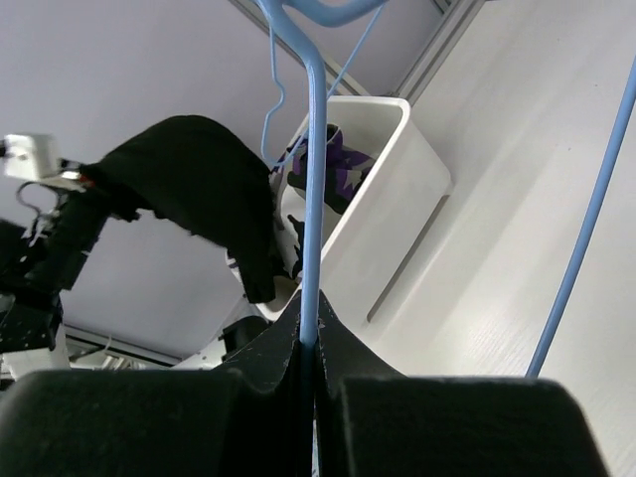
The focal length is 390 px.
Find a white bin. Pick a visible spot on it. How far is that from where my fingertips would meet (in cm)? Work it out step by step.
Where the fingertips would meet: at (308, 294), depth: about 14.9 cm
White bin: at (407, 183), depth: about 53.6 cm
Ahead = object depth - fingertip depth = 53.6 - 14.9 = 38.7 cm
Right of the fingertips: about 12.8 cm
Down from the fingertips: about -10.1 cm
Distance = sqrt(ahead^2 + right^2 + down^2) = sqrt(38.7^2 + 12.8^2 + (-10.1)^2) = 42.0 cm
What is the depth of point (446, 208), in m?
0.60
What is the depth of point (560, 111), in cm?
52.4
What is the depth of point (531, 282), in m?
0.46
